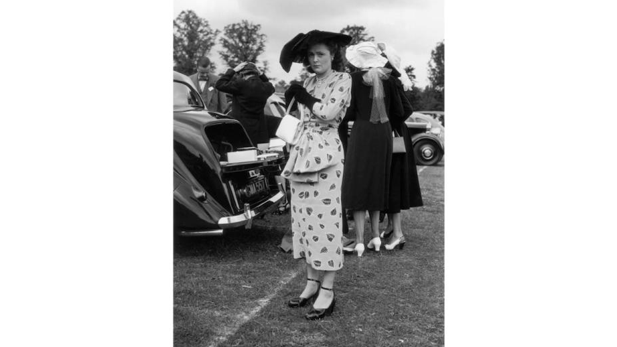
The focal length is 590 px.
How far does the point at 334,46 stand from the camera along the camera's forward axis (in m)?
3.43

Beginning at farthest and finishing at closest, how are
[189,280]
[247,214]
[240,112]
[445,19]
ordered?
[240,112]
[247,214]
[189,280]
[445,19]

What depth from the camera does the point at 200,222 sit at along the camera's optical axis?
4.37m

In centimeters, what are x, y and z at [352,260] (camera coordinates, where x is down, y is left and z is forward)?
(70, -35, 466)

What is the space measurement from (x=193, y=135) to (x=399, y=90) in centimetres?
177

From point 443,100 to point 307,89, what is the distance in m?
0.81

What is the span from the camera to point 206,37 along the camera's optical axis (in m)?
3.43

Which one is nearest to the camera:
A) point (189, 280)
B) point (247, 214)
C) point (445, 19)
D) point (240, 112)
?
point (445, 19)

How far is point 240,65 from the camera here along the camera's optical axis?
14.2 feet

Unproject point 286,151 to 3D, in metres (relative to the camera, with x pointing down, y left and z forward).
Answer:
(-0.19, 0.19, 5.12)

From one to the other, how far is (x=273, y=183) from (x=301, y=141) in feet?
6.23

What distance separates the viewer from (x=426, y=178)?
1044 cm

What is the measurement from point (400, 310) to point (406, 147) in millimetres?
2116

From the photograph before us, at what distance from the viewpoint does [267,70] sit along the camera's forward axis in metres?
4.01

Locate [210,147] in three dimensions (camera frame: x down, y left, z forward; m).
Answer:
(-0.19, 0.73, 4.39)

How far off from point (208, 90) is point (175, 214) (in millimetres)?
1455

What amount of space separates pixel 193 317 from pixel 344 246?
2.04m

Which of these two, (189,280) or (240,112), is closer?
(189,280)

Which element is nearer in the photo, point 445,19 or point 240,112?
point 445,19

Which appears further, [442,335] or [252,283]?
[252,283]

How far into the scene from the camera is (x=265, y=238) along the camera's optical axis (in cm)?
501

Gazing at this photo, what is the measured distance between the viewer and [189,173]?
4.29 metres

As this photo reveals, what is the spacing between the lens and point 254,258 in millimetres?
4448
